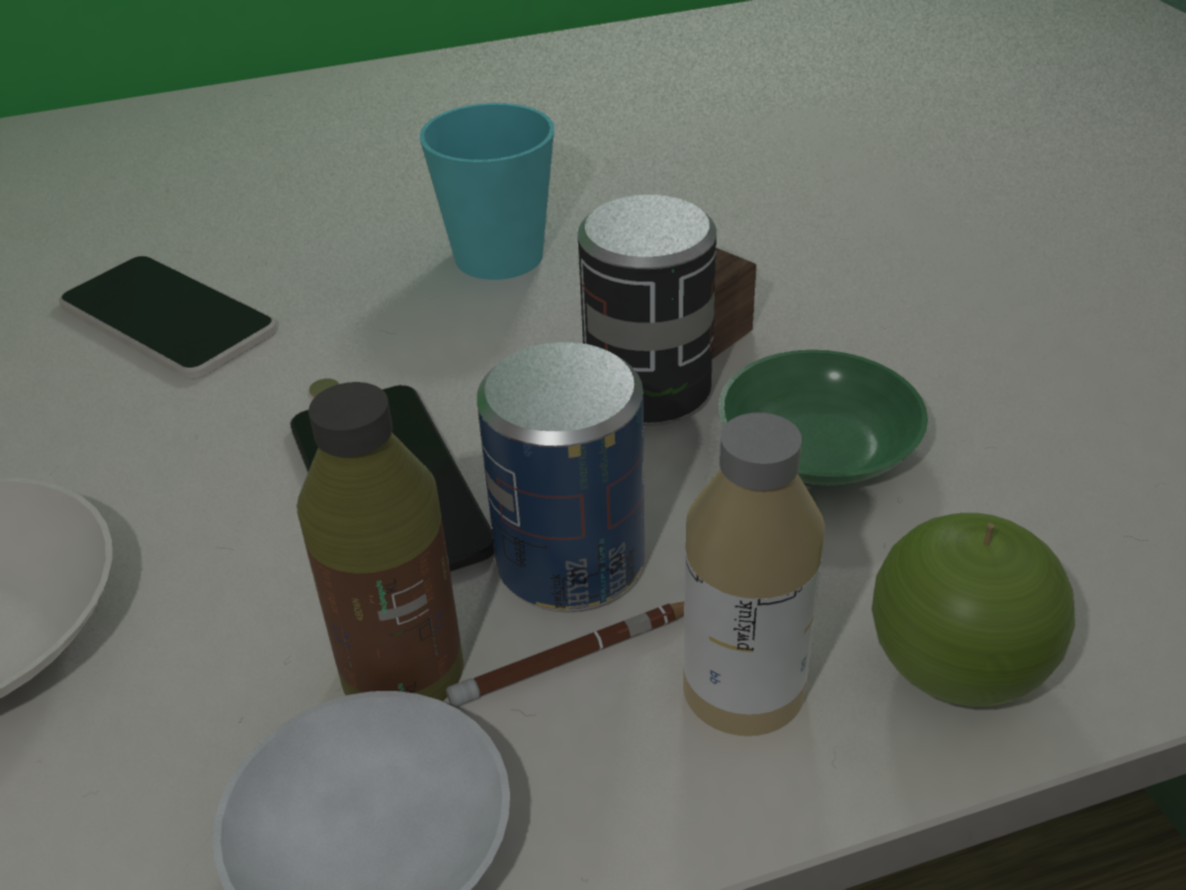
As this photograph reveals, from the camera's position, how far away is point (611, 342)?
655mm

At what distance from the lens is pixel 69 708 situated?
1.791ft

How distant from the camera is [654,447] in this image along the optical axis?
0.673 m

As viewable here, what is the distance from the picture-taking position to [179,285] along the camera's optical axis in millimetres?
807

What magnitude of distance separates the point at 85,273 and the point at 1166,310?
0.715 meters

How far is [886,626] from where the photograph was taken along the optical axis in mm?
511

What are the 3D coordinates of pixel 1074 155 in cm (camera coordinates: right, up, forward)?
(36.7, 22.0, 92.4)

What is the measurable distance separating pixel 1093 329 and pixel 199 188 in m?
0.650

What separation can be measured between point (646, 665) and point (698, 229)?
0.759 ft

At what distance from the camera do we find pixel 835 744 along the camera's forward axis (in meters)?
0.517

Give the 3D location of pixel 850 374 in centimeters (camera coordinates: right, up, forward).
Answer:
(14.6, 4.0, 68.9)

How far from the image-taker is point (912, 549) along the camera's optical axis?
510 mm

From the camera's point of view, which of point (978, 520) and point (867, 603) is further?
point (867, 603)

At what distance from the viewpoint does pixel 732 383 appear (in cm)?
67.3

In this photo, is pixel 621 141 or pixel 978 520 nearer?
pixel 978 520

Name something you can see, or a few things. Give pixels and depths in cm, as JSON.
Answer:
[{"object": "cup", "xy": [491, 191], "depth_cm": 76.2}, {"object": "phone", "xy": [168, 315], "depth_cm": 77.9}]

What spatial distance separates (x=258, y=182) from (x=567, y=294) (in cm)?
29.7
